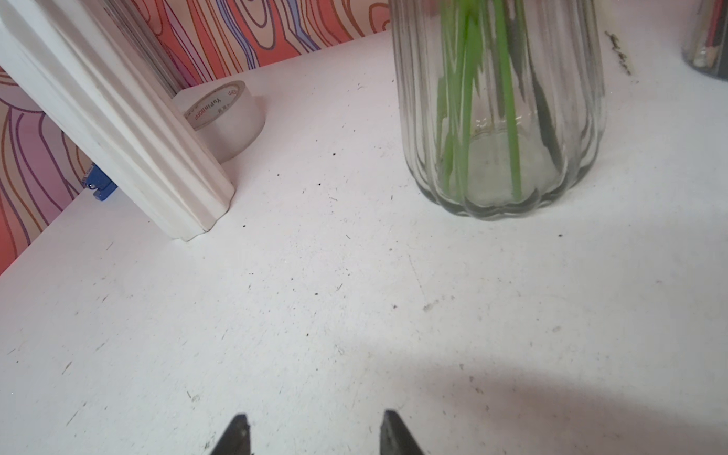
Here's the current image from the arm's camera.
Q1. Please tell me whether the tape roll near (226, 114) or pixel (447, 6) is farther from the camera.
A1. The tape roll near (226, 114)

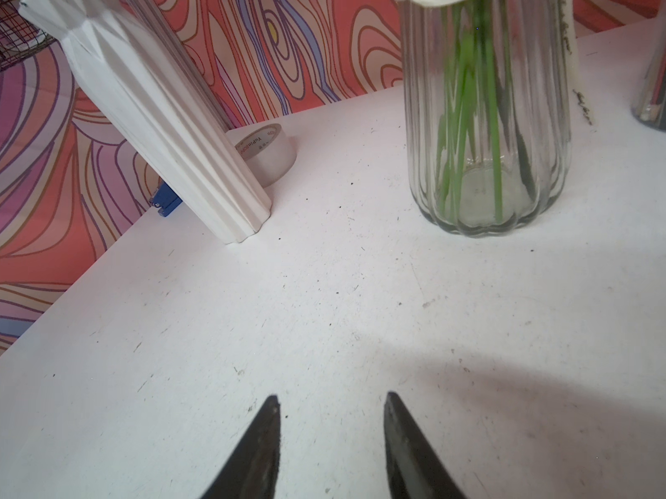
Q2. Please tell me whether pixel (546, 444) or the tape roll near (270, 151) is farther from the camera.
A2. The tape roll near (270, 151)

